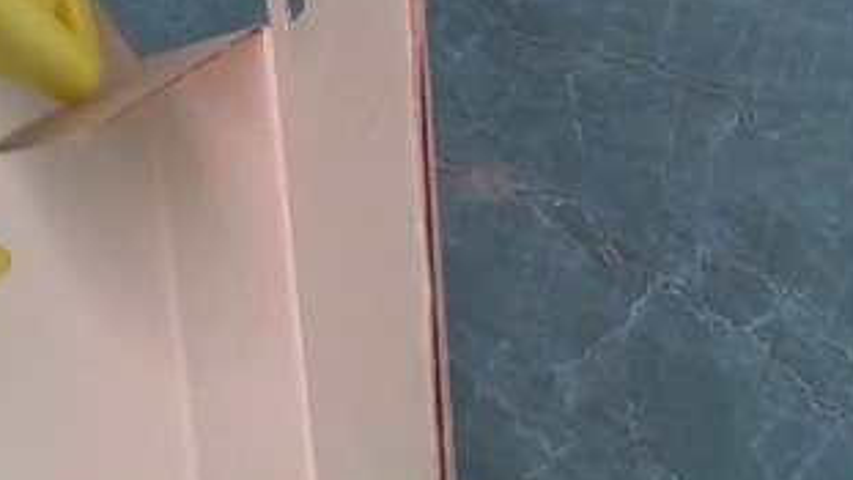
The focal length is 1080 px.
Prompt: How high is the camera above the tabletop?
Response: 32.9 cm

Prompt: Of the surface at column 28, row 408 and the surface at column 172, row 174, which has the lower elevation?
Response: The surface at column 28, row 408

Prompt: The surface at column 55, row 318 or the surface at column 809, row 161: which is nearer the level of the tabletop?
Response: The surface at column 809, row 161

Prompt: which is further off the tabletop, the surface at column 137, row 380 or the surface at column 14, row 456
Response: The surface at column 137, row 380

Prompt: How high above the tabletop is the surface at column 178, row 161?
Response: 12.0 cm

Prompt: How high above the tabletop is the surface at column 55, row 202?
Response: 9.3 cm

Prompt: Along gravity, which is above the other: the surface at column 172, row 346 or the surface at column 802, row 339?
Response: The surface at column 172, row 346

